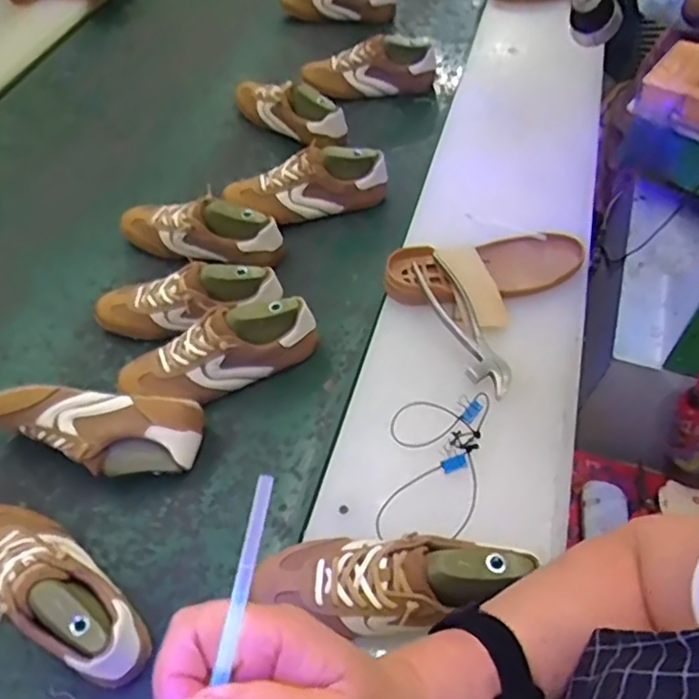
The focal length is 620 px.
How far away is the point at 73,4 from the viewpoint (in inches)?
54.24

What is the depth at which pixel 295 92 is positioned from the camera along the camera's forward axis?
1.06 m

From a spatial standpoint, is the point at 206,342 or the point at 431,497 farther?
the point at 206,342

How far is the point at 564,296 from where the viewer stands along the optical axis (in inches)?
31.53

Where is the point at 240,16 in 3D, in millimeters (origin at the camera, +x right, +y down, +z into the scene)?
(-258, -786, 1466)

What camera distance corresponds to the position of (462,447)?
658 mm

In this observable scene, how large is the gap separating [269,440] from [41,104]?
936 millimetres

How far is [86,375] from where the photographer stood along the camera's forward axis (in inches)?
32.22

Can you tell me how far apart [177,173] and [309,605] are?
77.9cm

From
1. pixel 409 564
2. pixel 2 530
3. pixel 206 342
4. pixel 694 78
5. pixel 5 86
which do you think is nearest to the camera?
pixel 409 564

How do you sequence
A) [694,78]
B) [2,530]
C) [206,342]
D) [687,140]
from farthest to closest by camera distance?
[694,78], [687,140], [206,342], [2,530]

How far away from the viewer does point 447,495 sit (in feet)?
2.15

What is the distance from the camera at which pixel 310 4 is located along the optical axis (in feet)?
4.62

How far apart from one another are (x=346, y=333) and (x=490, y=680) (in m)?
0.58

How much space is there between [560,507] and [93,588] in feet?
1.54

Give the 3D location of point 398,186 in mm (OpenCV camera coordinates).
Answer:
(82, -269, 1023)

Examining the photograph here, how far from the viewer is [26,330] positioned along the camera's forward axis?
0.86 meters

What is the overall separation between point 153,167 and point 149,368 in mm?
445

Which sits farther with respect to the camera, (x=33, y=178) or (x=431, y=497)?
(x=33, y=178)

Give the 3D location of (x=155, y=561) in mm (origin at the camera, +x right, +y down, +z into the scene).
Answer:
(-205, 224, 657)

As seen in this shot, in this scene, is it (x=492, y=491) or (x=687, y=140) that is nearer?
(x=492, y=491)

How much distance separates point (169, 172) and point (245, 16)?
0.64 metres

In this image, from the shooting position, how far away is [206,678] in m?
0.23
